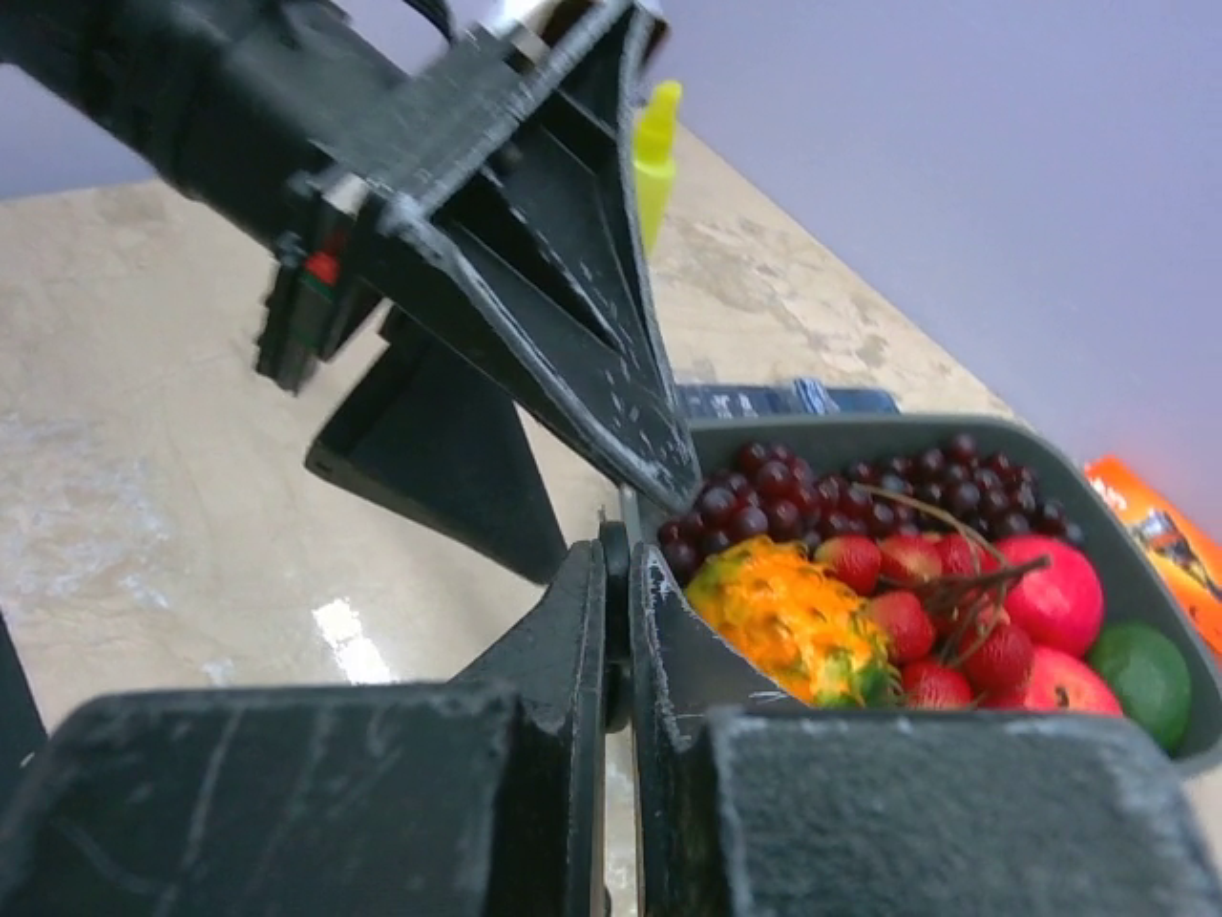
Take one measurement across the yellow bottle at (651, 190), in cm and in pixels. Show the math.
Real span ≈ 9.8 cm
Opposite edges: (647, 253), (659, 85)
Apparent span = √((659 - 647)² + (253 - 85)²) = 168 px
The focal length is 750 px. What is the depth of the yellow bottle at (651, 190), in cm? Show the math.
Depth = focal length × real span / apparent span = 750 × 9.8 / 168 = 43.8 cm
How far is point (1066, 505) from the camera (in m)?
0.528
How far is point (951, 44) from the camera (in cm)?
59.9
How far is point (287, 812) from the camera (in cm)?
3.1
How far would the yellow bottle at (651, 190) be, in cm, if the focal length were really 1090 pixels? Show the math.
Depth = focal length × real span / apparent span = 1090 × 9.8 / 168 = 63.6 cm
